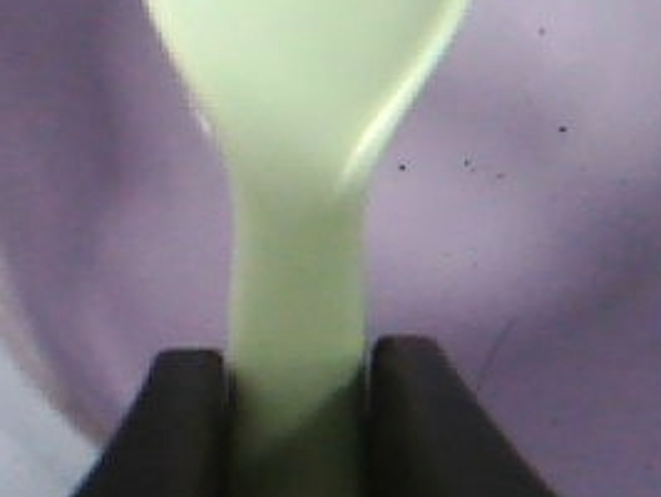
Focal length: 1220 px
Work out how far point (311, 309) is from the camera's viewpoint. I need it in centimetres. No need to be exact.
about 11cm

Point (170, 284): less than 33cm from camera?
yes

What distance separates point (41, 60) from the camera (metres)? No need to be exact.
about 0.16m

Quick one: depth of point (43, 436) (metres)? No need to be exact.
about 0.19m

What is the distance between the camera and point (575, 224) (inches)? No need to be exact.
about 7in

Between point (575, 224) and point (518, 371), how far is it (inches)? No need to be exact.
about 1in

